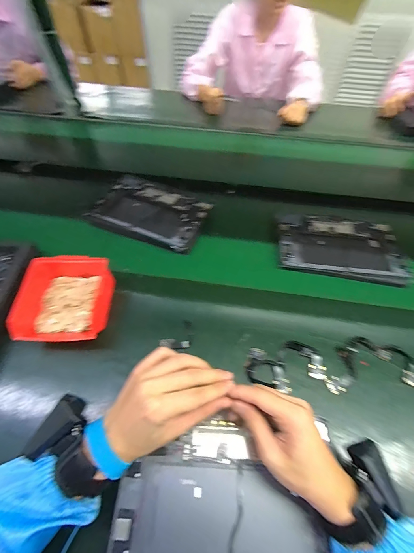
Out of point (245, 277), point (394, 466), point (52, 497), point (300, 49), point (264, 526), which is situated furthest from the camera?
point (300, 49)

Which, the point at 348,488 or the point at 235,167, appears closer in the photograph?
the point at 348,488

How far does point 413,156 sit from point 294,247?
0.974 metres

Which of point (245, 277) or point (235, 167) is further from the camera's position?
point (235, 167)

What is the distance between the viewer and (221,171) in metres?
1.336

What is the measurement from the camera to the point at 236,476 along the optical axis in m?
0.306

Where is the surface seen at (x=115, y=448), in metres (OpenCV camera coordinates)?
(-0.095, 0.179, 0.266)

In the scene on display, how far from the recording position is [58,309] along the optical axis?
0.430 m

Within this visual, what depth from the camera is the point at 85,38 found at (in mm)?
2037

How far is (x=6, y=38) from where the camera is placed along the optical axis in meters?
1.070

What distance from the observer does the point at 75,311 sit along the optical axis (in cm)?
43.1

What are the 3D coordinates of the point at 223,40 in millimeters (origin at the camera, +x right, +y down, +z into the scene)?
(68, -984, 1068)

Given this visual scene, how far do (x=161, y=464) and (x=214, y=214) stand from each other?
523mm

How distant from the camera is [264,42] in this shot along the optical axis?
105.7 centimetres

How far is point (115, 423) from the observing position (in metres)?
0.273

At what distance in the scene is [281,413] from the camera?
268mm

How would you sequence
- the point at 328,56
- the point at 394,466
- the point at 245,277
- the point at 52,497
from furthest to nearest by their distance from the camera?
the point at 328,56
the point at 245,277
the point at 394,466
the point at 52,497

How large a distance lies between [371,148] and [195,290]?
1.148 m

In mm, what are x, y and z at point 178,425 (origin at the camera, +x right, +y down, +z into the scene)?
(-30, 155, 268)

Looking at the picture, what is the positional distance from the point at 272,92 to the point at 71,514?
1507mm

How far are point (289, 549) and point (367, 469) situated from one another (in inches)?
4.68

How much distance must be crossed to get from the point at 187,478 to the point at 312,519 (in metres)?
0.146

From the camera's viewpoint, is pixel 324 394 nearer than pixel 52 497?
No
